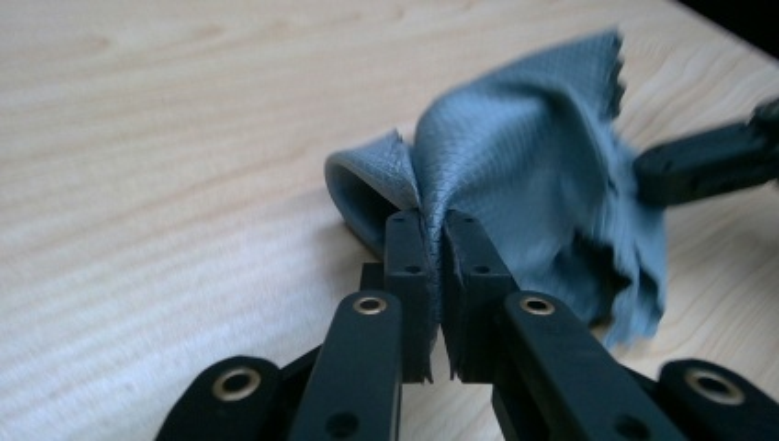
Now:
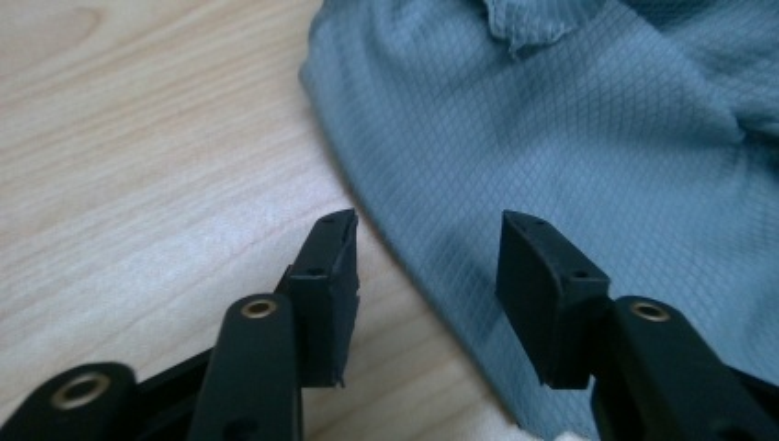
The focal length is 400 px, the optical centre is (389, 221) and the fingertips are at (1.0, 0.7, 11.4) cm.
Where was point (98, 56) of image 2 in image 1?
[101, 63]
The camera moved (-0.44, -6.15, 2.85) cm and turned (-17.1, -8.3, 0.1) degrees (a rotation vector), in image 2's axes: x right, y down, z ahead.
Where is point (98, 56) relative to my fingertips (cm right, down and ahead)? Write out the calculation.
Same point in image 1: (101, 63)
Lens distortion: small
Corrected for the turn = (101, 63) rotated by (17.1, 8.3, -0.1) degrees = (140, -73)
Parallax in y = -73 − 56 = -129 px
Pixels from centre = -73 − 221 = -294 px
Depth = (focal length × move down − pixels from centre × move ahead) ÷ parallax = (400 × (-6.15) − (-294) × 2.85) ÷ (-129) = (-2460 − (-837.9)) ÷ (-129) = -1622.1 ÷ (-129) = 12.6 cm
Right of the camera ≈ -9.3 cm
Down from the camera ≈ -5.3 cm
From the fingertips = (right, down, depth) − fingertips = (-9.3, -5.3, 12.6) − (1.0, 0.7, 11.4) = (-10.3, -6.0, 1.2) cm
Between the fingers? no
